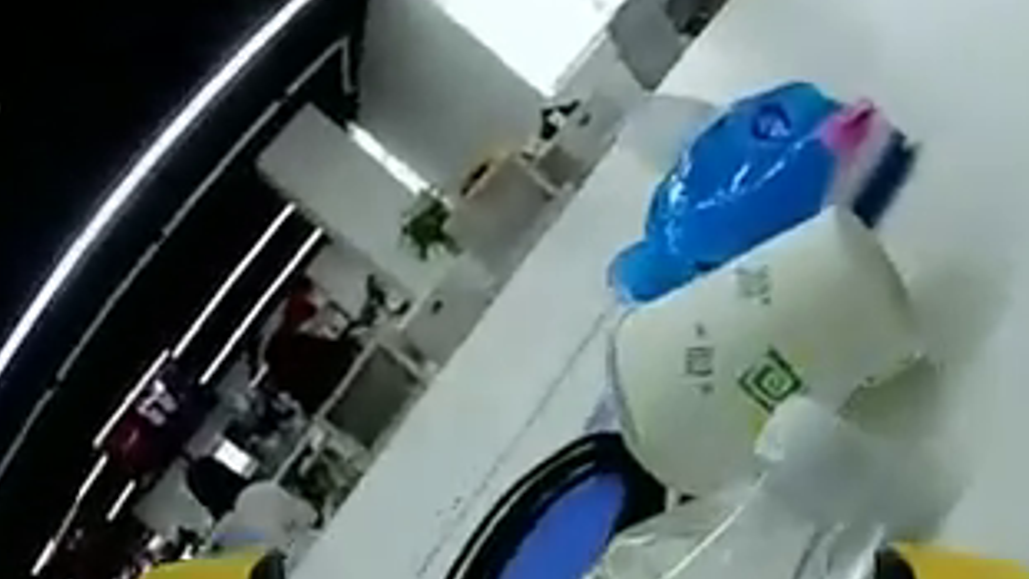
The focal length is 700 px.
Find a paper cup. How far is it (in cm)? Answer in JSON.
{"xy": [812, 319], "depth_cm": 19.1}
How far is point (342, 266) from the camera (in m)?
5.595
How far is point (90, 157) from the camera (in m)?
3.416
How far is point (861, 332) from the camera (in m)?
0.191
